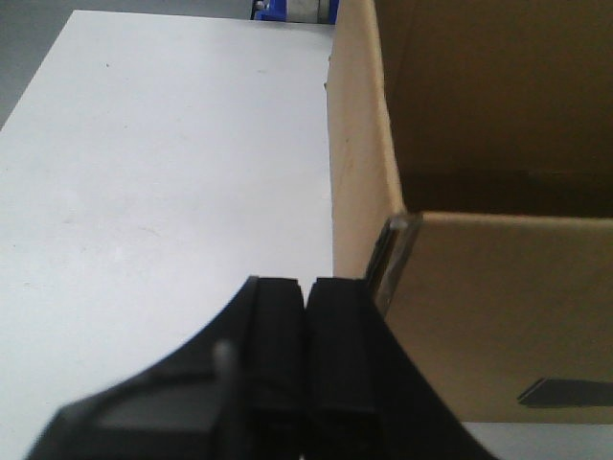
Query: I'd like the distance from the camera to the surface at (x=275, y=60). I need it in millimeters.
Result: 663 mm
Query: What distance is there between the surface at (x=275, y=60) and the surface at (x=188, y=116), in millimeters?
Result: 161 mm
Query: How far is the surface at (x=198, y=219) from where the picture was taken, in millimeters?
Result: 485 mm
Query: The surface at (x=207, y=236) is how far from the camera, in millimeters?
Result: 473 mm
Query: How far are the surface at (x=71, y=160) and the surface at (x=198, y=219) from each other, in millimeters?
Result: 165 mm
